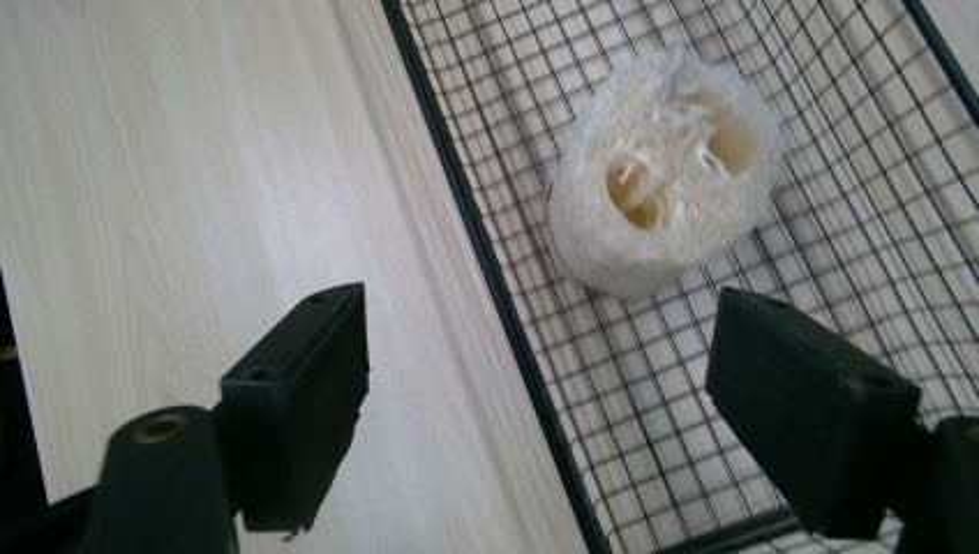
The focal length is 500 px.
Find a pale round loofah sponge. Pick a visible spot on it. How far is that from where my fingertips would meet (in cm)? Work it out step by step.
Where the fingertips would meet: at (528, 306), depth ≈ 11.2 cm
Pale round loofah sponge: at (668, 174), depth ≈ 14.4 cm
Ahead = object depth − fingertip depth = 14.4 − 11.2 = 3.2 cm
Right of the fingertips ≈ 4.3 cm
Down from the fingertips ≈ -3.6 cm
Total distance = √(ahead² + right² + down²) = √(3.2² + 4.3² + (-3.6)²) = 6.5 cm
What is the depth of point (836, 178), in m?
0.210
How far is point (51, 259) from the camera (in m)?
0.257
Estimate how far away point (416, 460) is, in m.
0.219
